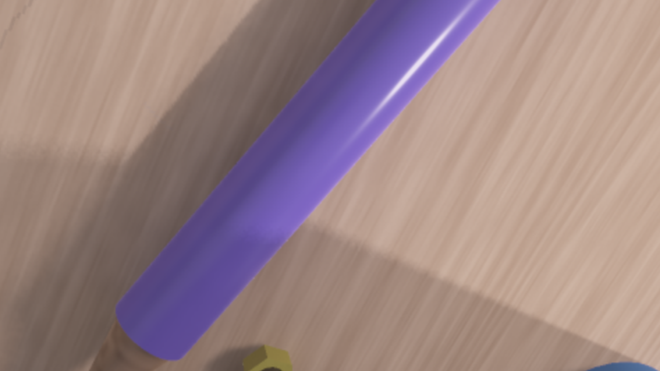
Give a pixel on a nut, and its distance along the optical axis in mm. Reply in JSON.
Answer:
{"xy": [265, 360], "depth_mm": 117}

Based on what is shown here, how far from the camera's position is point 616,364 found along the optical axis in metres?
0.147

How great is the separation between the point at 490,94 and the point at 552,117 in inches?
0.60

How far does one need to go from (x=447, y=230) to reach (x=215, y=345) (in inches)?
2.11

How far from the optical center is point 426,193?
4.68 inches

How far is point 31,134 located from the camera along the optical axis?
9.7 centimetres

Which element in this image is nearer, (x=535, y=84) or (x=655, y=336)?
(x=535, y=84)

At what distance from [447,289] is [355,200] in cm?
3.1

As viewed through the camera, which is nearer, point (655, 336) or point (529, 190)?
point (529, 190)

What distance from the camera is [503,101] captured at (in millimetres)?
116

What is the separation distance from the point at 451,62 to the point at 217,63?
4.3 centimetres

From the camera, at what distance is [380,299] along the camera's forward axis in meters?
0.125

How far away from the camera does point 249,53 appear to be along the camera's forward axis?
101mm

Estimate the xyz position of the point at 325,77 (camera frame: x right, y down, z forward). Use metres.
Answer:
(-0.001, -0.017, 0.095)

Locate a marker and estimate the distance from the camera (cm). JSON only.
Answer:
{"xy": [297, 163], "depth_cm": 9.4}

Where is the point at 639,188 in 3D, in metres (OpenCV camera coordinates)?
(0.069, 0.001, 0.132)

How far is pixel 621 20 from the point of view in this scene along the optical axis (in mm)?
117

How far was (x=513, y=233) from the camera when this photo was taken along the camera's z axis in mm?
127
